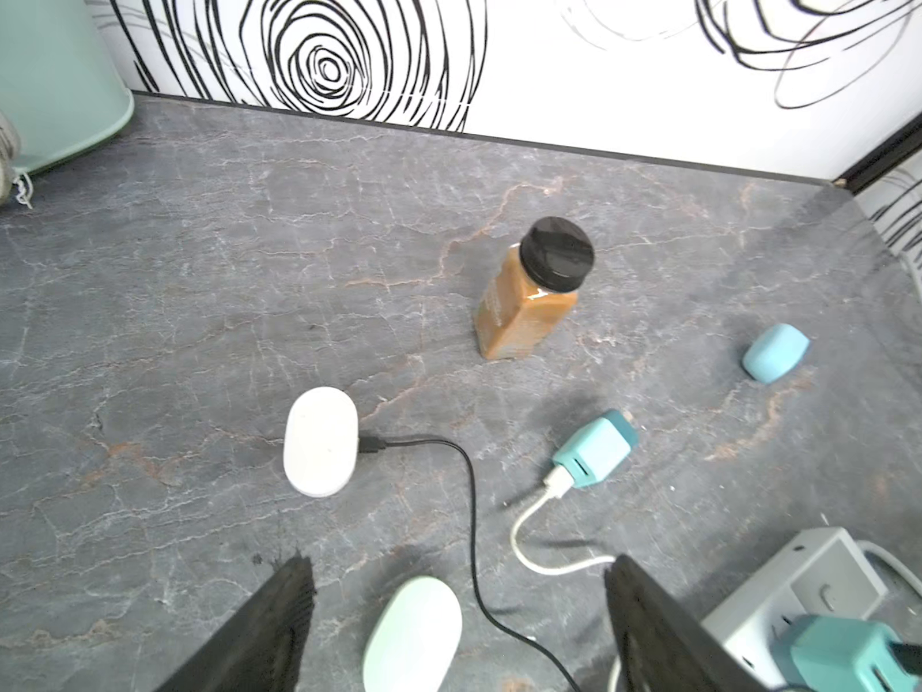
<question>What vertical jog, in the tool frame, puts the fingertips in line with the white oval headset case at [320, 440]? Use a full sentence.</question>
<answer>In gripper coordinates, the vertical correction needed to align with the white oval headset case at [320, 440] is 5.7 centimetres down.</answer>
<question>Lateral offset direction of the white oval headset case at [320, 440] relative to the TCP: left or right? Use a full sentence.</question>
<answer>Relative to the end effector, the white oval headset case at [320, 440] falls on the left.</answer>
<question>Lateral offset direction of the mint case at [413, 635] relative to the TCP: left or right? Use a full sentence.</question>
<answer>Relative to the end effector, the mint case at [413, 635] falls on the left.</answer>
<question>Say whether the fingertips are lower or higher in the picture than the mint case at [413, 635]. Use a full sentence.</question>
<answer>In the picture, the fingertips appear higher than the mint case at [413, 635].</answer>
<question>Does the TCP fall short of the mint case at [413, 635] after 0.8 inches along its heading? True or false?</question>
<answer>True.</answer>
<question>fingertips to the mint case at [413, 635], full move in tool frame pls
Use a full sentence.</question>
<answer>Measured from the fingertips in the end effector's frame, the mint case at [413, 635] lies 2.2 centimetres left, 12.2 centimetres down and 5.2 centimetres forward.</answer>
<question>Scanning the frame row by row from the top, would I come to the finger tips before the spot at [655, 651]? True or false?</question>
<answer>True.</answer>
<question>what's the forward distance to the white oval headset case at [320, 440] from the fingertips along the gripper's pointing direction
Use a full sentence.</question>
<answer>The remaining forward travel before the fingers are even with the white oval headset case at [320, 440] is 11.7 centimetres.</answer>
